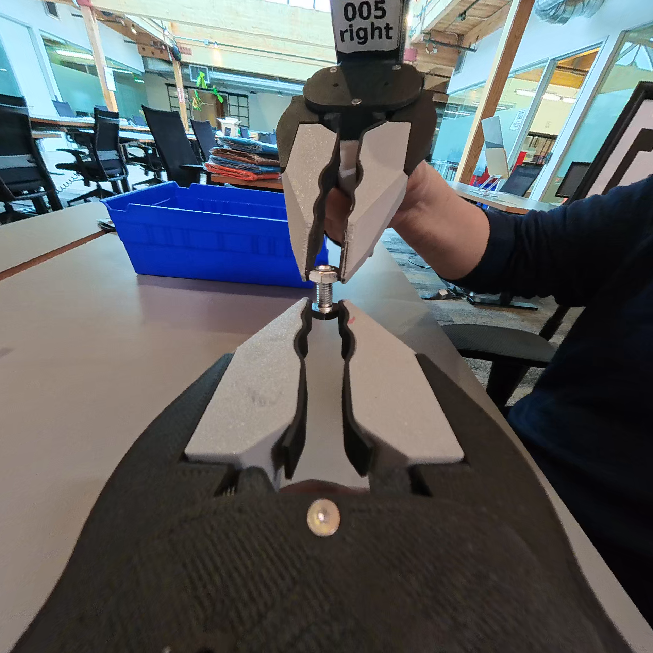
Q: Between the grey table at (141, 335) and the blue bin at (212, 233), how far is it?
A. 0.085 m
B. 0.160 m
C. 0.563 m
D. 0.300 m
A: B
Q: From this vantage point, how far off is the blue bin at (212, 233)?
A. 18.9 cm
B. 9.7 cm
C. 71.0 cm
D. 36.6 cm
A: D
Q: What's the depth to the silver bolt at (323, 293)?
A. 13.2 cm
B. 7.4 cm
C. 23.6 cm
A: A
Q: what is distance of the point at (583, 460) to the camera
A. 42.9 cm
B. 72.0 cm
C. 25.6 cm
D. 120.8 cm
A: C
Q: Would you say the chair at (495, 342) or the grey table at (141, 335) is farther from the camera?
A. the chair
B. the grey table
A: A
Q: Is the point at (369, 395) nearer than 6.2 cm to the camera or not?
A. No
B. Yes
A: A
